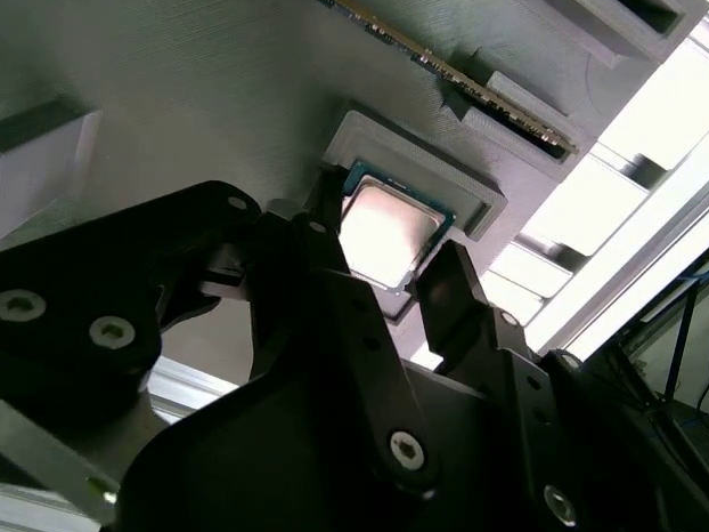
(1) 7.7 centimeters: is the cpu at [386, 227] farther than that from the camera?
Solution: yes
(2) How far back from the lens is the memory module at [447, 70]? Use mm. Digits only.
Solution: 108
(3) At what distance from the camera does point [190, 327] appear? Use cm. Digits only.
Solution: 18.7
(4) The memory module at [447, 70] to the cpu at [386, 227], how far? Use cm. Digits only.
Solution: 5.3
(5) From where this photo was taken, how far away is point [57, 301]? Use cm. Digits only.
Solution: 6.9
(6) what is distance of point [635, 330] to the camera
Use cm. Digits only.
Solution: 116.5
